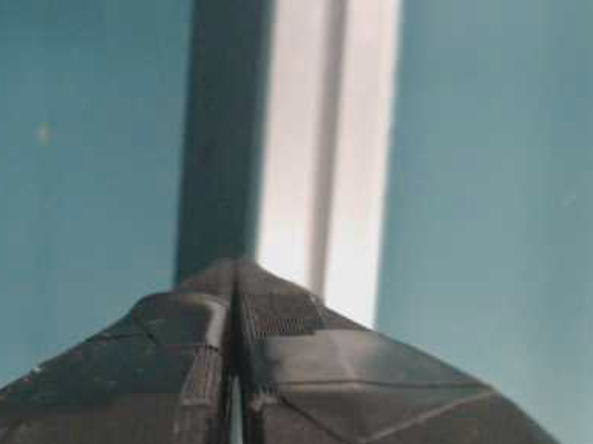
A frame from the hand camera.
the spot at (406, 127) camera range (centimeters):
29.4
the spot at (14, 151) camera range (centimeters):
29.5
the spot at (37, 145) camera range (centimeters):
29.6
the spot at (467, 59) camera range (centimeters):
29.3
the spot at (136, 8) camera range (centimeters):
29.4
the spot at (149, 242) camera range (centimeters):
30.0
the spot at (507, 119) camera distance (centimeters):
29.6
